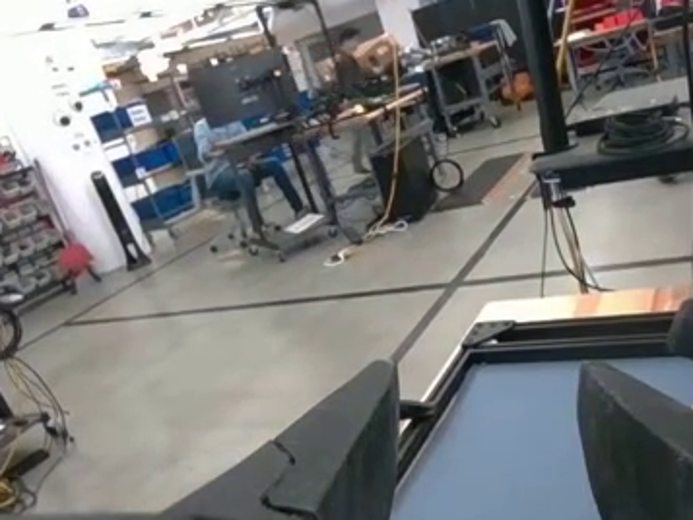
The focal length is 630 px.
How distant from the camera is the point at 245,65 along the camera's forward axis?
15.373ft

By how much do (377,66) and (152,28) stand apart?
2.10 metres

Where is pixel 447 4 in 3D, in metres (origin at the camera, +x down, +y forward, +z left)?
(-2.311, 5.675, -0.930)

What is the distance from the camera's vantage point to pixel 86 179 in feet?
20.07

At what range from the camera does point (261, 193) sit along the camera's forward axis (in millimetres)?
5561

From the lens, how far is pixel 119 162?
6.22 m

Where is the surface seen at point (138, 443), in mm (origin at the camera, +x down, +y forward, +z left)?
(823, 2925, 912)

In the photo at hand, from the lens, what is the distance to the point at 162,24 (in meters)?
5.98

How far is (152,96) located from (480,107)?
10.147 ft

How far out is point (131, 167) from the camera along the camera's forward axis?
20.495 feet

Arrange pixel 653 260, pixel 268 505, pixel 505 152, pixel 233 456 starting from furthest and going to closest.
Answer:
pixel 505 152, pixel 653 260, pixel 233 456, pixel 268 505

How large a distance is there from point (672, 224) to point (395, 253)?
1732mm

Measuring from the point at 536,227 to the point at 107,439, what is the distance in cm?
256.5

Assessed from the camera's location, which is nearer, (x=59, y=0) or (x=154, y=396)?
(x=154, y=396)

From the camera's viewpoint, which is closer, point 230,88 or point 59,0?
point 230,88

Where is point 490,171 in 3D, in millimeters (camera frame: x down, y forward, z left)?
(-746, 5238, -1228)

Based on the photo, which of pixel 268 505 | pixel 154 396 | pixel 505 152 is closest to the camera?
pixel 268 505

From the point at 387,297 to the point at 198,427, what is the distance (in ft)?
4.02

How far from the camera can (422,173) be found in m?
4.89

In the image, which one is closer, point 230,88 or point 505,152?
point 230,88

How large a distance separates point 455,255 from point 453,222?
62.8cm

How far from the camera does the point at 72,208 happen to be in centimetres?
613.5

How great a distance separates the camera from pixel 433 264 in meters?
3.73
